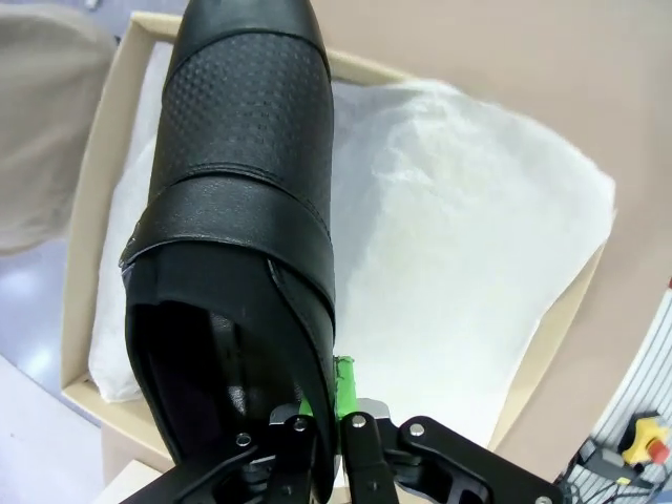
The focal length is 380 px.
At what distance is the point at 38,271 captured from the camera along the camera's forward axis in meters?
1.51

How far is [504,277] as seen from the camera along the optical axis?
0.28 metres

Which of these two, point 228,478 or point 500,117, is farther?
point 500,117

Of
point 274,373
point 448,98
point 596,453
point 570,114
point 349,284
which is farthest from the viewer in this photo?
point 596,453

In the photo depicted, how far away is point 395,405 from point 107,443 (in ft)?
1.40

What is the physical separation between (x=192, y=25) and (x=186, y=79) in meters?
0.03

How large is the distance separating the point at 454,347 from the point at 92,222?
30.5 centimetres

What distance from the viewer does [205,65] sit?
115 mm

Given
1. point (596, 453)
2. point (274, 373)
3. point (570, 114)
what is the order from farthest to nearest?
point (596, 453)
point (570, 114)
point (274, 373)

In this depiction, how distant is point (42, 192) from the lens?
37.5cm

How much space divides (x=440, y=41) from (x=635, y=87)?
0.736ft

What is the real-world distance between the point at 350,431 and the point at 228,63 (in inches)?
4.82

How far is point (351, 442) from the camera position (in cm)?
9.3

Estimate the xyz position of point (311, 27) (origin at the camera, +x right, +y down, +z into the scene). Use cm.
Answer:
(-0.9, -9.3, 13.2)

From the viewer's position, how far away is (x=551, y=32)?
0.28 meters

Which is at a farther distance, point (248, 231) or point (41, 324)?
point (41, 324)

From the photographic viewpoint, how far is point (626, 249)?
317 millimetres

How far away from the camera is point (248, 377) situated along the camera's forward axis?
137mm

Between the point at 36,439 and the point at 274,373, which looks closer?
the point at 274,373

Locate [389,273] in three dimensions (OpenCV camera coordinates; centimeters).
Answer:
(3.3, 0.7, 22.8)

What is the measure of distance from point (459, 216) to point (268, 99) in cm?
15.5

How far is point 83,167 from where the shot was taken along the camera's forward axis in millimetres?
224

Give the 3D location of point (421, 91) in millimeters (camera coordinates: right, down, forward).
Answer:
(49, -94, 194)
